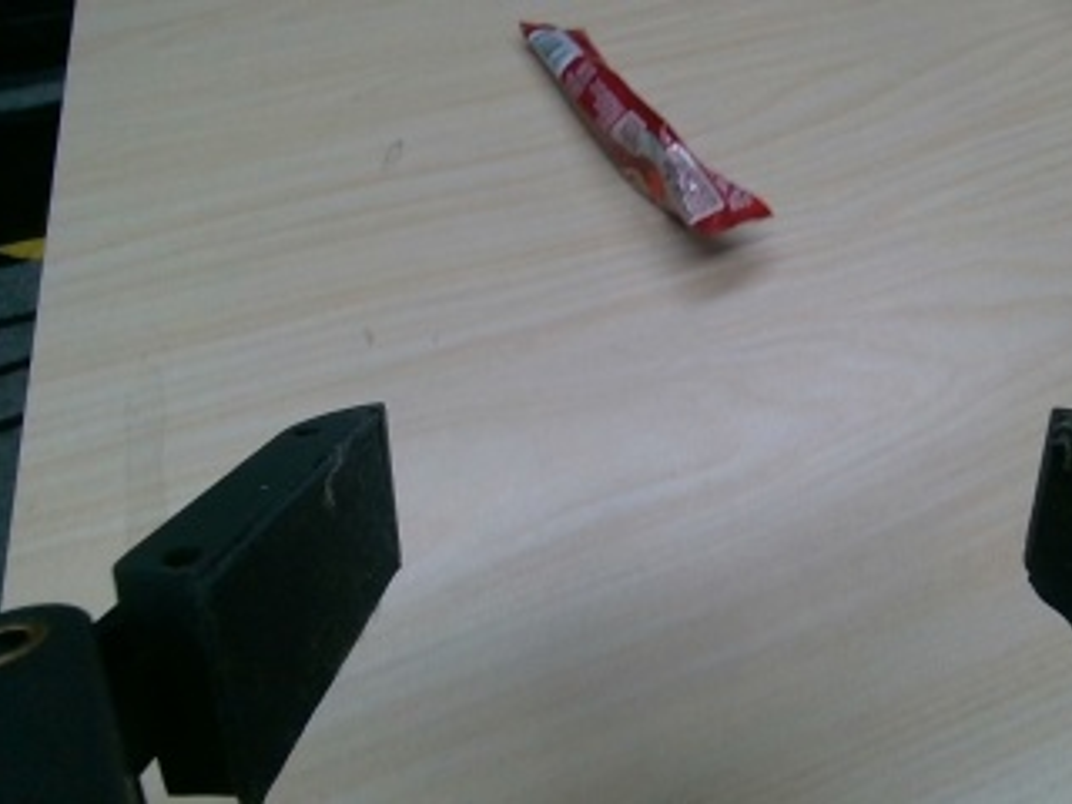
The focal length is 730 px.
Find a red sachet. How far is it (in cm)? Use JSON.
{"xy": [644, 132], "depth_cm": 22.3}
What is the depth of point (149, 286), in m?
0.219
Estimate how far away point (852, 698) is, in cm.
15.3
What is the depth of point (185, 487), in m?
0.181
